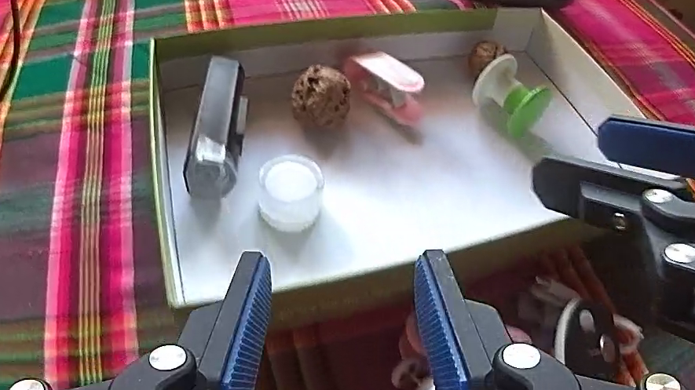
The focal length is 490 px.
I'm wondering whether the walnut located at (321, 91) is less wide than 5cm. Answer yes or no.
yes
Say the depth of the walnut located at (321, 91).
22.0cm, roughly.
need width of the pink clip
That'd be about 2.6cm.
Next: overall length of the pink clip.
It's about 4.6cm long.
